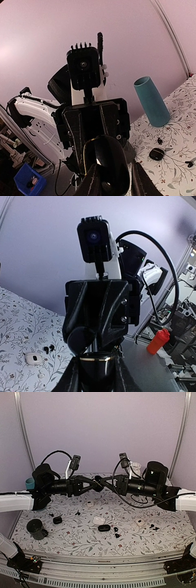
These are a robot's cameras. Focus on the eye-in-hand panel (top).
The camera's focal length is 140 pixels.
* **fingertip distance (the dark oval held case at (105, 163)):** 13 millimetres
